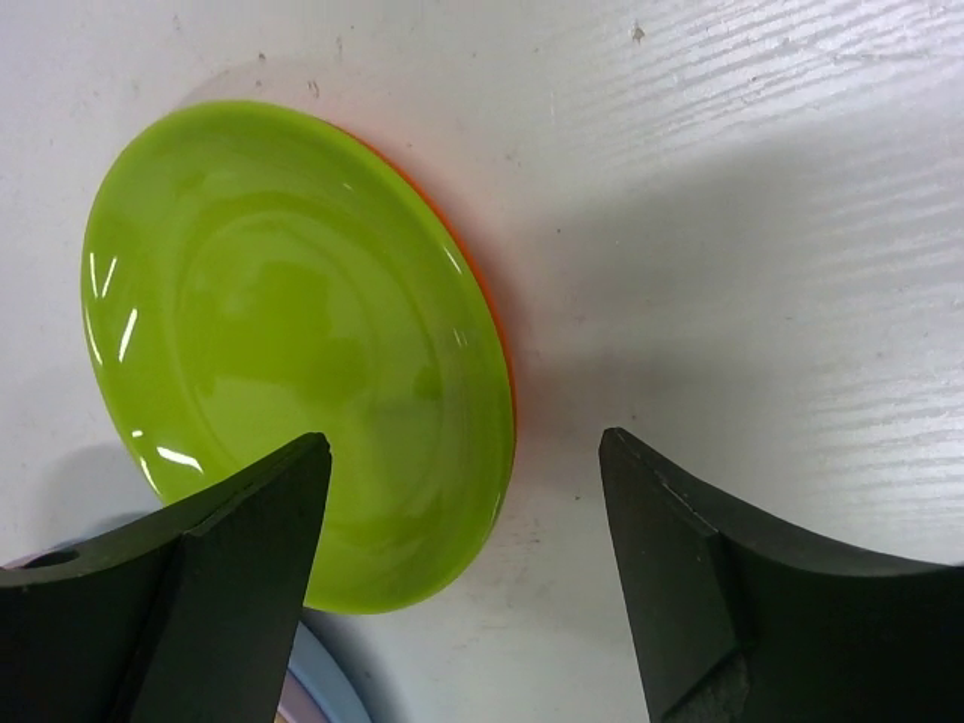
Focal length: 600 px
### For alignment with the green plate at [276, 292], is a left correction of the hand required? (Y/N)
Y

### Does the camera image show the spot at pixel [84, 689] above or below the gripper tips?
below

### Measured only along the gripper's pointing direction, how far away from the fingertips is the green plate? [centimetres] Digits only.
5

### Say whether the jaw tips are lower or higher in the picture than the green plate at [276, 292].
lower

